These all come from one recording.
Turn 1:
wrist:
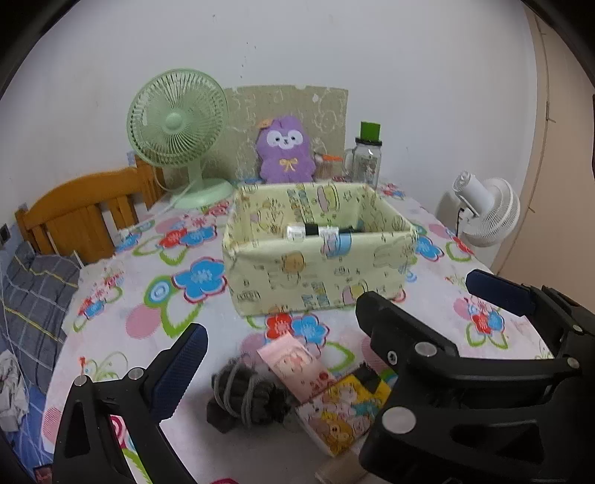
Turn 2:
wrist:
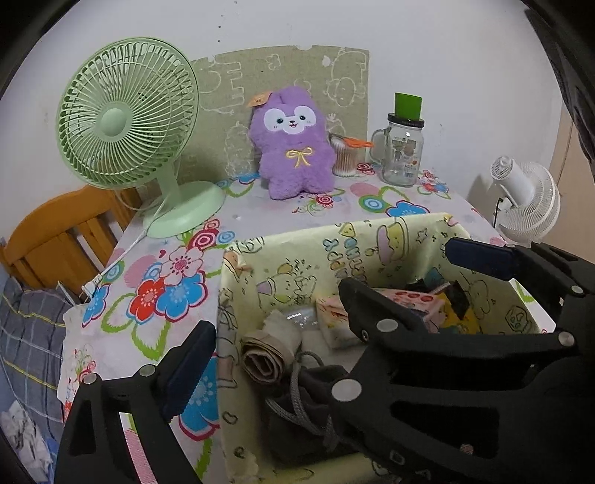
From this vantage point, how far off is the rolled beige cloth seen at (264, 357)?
108mm
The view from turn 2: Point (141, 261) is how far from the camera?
296mm
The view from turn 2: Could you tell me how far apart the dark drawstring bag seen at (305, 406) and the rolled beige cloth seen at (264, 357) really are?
32mm
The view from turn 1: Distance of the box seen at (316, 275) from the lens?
216mm
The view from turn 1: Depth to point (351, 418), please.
139mm
